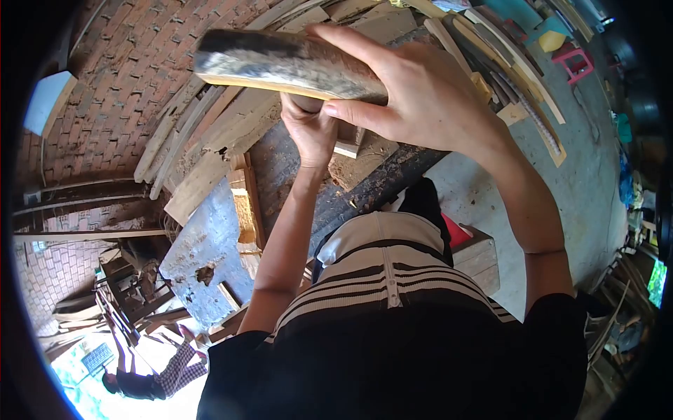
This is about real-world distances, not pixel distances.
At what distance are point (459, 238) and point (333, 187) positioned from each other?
60.9cm

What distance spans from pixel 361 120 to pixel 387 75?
0.133 ft

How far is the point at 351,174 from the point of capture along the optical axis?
1.514ft

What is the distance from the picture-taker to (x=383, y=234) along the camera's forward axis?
37.1 centimetres

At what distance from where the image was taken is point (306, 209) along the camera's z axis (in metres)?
0.297

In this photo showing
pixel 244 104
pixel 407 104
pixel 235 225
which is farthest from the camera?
pixel 244 104

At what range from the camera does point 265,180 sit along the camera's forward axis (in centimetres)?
63.4

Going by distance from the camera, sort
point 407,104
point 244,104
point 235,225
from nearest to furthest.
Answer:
point 407,104 → point 235,225 → point 244,104

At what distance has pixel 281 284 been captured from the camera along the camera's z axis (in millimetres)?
306

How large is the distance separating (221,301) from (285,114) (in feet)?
2.732

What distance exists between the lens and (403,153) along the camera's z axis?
57.7 cm

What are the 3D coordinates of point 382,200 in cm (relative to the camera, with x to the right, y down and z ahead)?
(11.3, -3.2, 61.7)

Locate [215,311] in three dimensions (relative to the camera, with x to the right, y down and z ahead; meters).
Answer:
(-0.557, 0.433, 0.748)

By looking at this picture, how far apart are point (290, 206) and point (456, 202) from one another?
122.3 centimetres

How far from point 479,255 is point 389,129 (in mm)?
812

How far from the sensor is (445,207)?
125.5cm

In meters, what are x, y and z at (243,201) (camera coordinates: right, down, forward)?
(-0.318, -0.034, 0.635)

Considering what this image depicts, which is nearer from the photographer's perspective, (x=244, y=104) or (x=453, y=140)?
(x=453, y=140)

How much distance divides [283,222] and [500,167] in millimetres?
272

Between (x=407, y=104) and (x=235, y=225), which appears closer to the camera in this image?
(x=407, y=104)

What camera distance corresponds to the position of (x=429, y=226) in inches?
16.06

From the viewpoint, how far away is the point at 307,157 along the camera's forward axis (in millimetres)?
271
